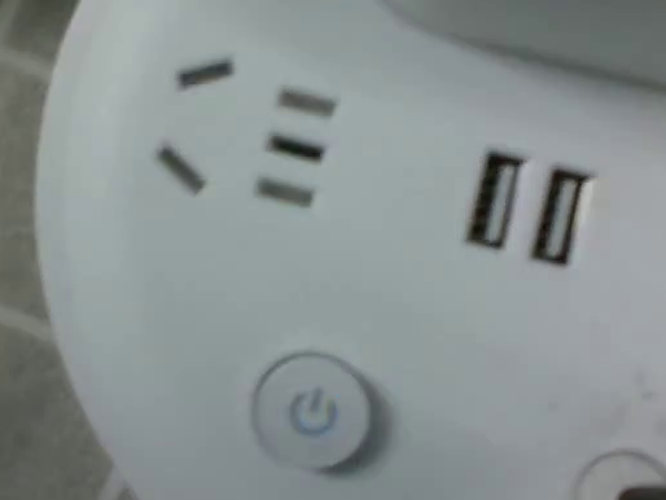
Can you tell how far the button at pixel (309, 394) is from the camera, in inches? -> 6.0
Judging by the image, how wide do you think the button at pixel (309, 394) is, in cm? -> 1.5
